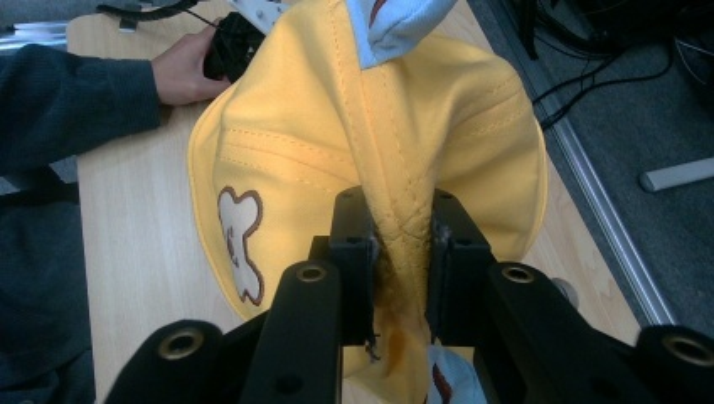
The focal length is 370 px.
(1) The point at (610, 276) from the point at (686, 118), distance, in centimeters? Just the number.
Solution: 139.1
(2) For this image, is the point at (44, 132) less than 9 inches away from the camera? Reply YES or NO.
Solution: NO
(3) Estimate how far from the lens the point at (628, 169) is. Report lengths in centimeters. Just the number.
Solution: 128.3
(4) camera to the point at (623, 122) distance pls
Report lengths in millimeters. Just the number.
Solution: 1354
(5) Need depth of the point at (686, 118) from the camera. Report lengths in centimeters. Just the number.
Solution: 140.2
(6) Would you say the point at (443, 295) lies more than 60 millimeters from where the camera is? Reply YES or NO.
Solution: YES
